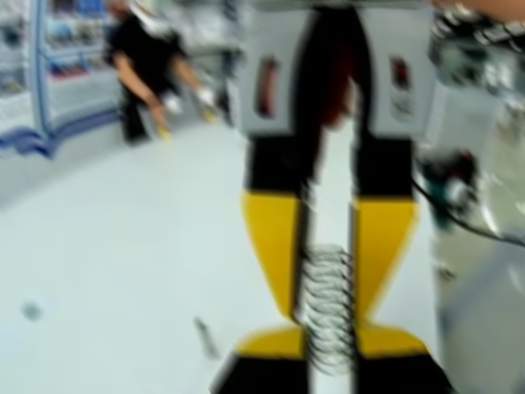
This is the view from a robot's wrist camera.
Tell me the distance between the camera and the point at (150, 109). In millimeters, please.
1373
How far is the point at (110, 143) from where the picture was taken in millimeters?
2401
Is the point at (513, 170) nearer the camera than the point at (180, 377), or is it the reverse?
point at (180, 377)
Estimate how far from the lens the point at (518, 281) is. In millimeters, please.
246
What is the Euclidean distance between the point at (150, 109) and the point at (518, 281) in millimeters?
1503
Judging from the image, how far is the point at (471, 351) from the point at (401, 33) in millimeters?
371
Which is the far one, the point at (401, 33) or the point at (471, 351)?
point at (471, 351)
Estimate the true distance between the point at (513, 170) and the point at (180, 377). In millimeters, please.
4408
